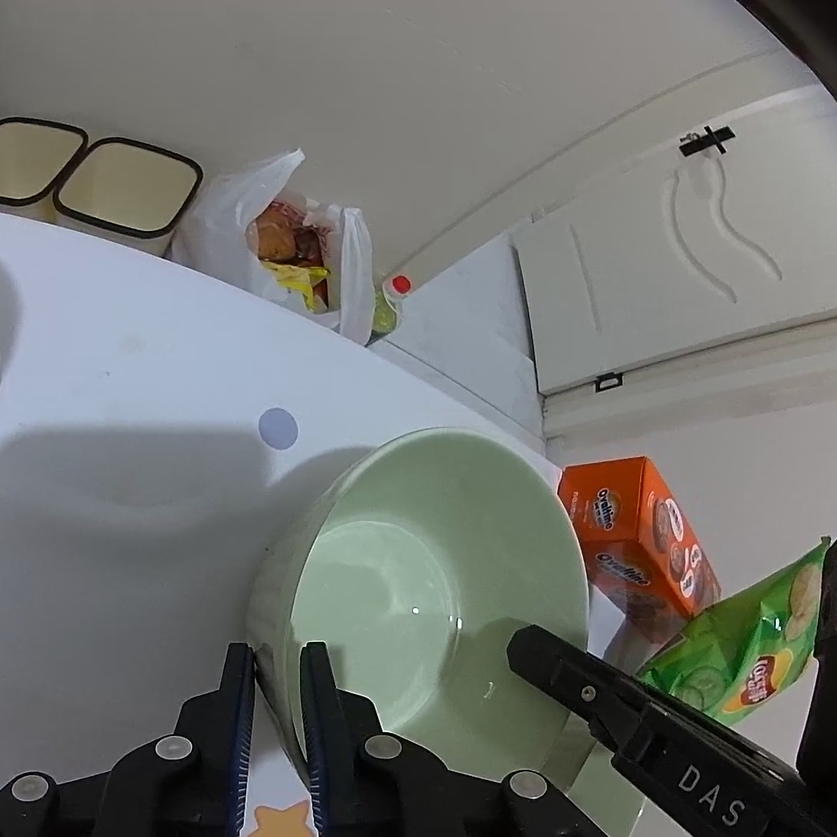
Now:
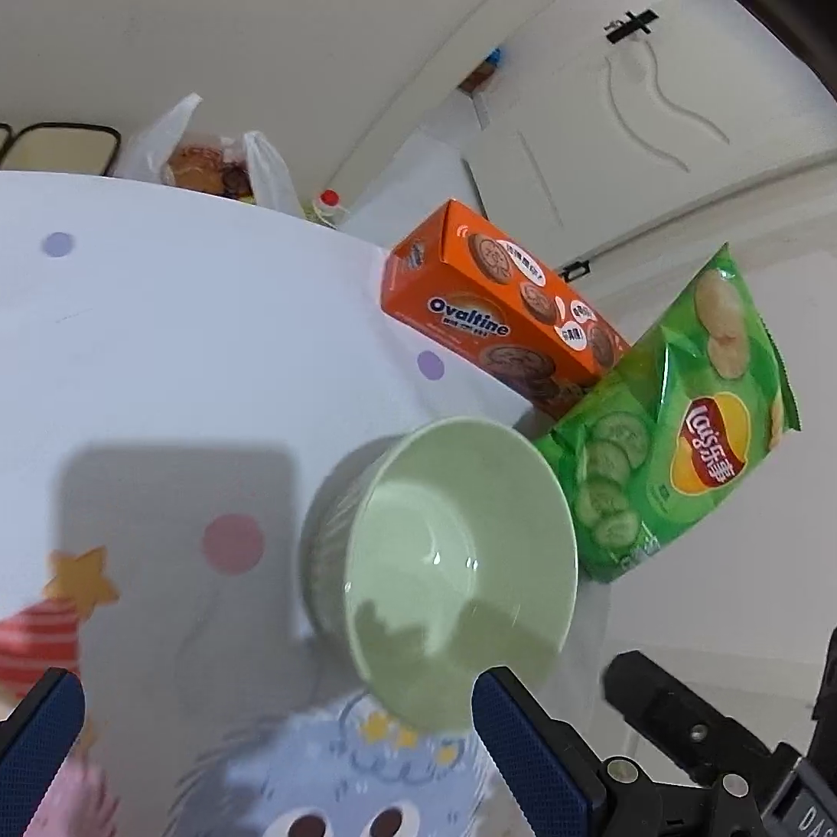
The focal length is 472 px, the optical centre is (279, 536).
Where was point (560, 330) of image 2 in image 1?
[682, 582]
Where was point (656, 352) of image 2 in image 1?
[749, 621]
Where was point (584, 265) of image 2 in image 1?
[618, 376]
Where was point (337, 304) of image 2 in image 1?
hidden
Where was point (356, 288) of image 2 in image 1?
hidden
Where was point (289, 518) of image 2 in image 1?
hidden
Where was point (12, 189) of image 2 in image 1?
[207, 310]
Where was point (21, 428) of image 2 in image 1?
hidden
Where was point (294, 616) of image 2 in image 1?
hidden
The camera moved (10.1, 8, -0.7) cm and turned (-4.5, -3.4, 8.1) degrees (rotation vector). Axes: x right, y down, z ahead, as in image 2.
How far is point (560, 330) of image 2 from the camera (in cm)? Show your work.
Match in image 1: (682, 582)
Lens distortion: too large to triangulate
Depth ≈ 18.6 cm
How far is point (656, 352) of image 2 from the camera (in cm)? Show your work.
Match in image 1: (749, 621)
Lens distortion: too large to triangulate
Depth ≈ 14.9 cm
